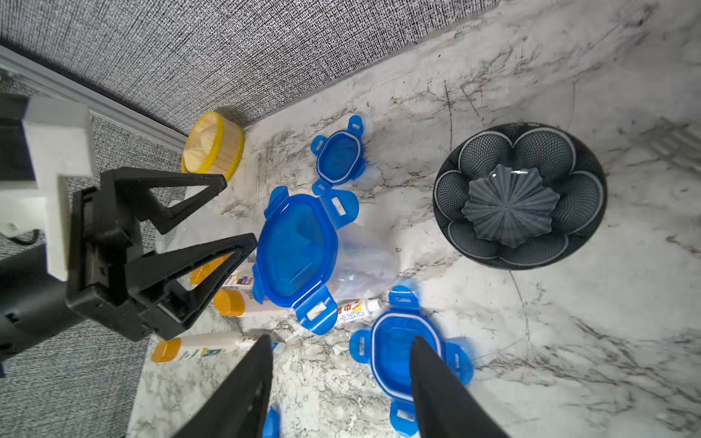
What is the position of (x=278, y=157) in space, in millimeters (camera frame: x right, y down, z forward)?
(-130, -105, 499)

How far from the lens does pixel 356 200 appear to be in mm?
190

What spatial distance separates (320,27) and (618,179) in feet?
1.322

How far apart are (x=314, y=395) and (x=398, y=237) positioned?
0.722 ft

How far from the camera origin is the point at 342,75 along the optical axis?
44.7 cm

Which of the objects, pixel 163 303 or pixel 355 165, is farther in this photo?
pixel 355 165

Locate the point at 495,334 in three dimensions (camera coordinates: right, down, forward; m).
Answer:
(0.143, 0.106, 0.227)

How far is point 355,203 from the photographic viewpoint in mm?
189

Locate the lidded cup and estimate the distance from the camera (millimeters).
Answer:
(299,246), 206 millimeters

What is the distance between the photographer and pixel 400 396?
25.2 cm

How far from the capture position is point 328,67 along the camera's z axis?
1.454 feet

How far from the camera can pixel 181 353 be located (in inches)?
13.61

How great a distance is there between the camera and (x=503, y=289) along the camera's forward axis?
23.2cm

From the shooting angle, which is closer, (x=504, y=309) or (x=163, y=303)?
(x=163, y=303)

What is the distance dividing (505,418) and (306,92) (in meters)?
0.534

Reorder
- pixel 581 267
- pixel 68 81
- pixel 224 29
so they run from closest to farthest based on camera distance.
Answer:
pixel 581 267
pixel 224 29
pixel 68 81

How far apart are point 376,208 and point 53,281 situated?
29.8 cm

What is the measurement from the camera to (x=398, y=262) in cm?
29.9
